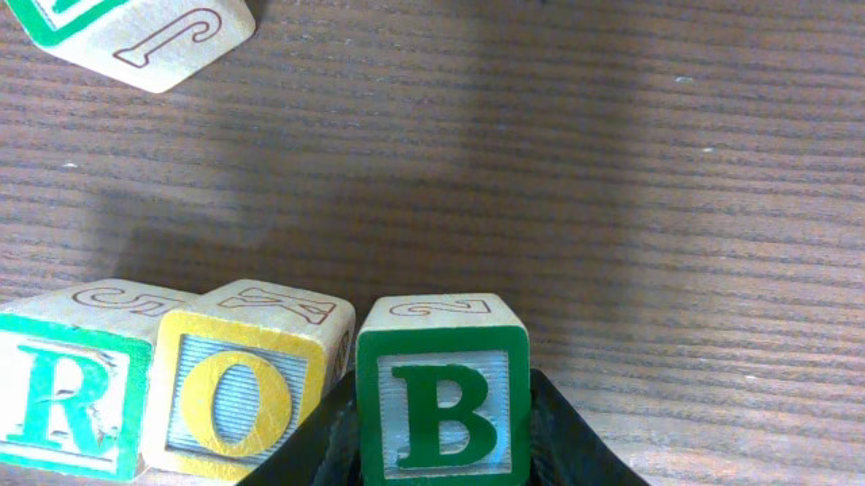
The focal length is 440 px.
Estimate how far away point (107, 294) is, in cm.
9.4
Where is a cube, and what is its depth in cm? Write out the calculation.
Location: (250, 359)
Edge pixels: (154, 364), (320, 395)
Size in the image = sqrt((320 - 154)^2 + (395 - 364)^2) = 169 px
Physical size ≈ 3.1 cm
Distance = focal length * physical size / size in the image = 440 * 3.1 / 169 = 8.1 cm
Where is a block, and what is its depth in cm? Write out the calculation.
Location: (442, 343)
Edge pixels: (356, 391), (529, 388)
Size in the image = sqrt((529 - 356)^2 + (391 - 388)^2) = 173 px
Physical size ≈ 3.1 cm
Distance = focal length * physical size / size in the image = 440 * 3.1 / 173 = 7.9 cm
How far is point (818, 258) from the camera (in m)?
0.107
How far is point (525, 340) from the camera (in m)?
0.078
